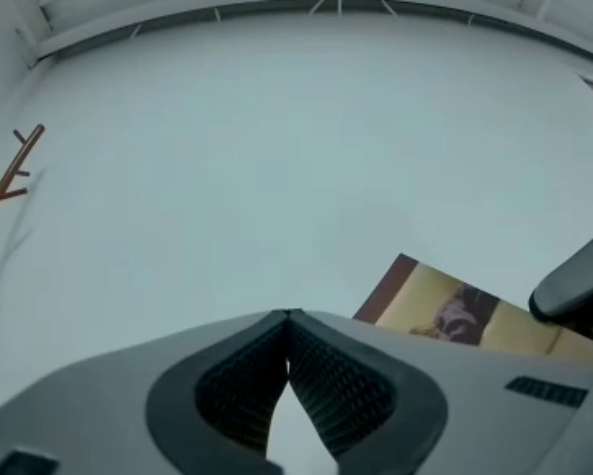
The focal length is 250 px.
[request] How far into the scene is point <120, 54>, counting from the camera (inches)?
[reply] 38.4 inches or so.
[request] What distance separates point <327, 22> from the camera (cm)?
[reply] I'd say 106.4 centimeters.
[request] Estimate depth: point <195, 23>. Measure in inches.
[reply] It's roughly 42.6 inches from the lens.
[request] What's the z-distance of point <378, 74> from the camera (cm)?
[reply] Approximately 86.7 centimeters.
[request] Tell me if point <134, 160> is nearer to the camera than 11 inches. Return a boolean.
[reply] false
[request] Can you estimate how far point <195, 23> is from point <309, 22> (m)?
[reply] Straight line: 0.717 meters.
